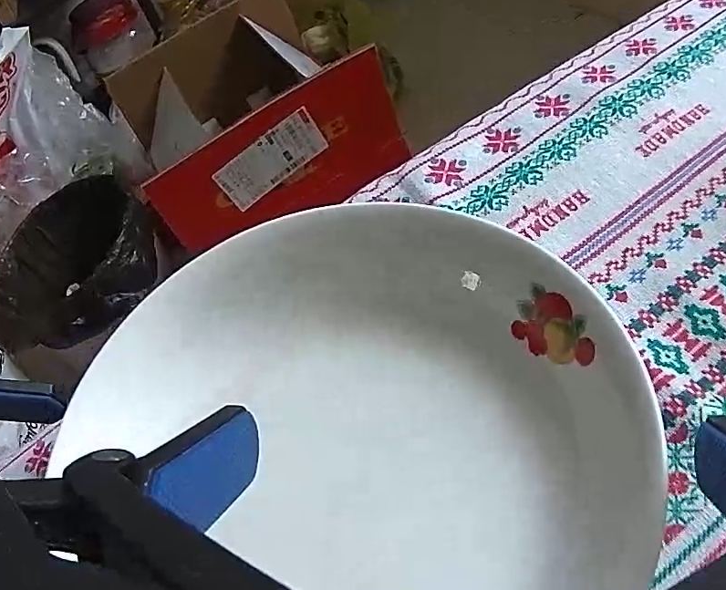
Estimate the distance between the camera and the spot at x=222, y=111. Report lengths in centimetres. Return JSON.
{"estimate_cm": 101.5}
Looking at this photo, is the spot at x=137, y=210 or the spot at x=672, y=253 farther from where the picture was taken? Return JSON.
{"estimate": "spot at x=137, y=210"}
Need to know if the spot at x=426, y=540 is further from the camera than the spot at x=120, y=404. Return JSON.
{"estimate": false}
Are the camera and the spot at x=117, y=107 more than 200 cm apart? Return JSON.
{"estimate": false}
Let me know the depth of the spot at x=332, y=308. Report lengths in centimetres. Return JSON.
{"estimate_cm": 20.1}
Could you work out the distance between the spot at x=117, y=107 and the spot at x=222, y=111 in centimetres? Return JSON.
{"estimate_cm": 16.6}
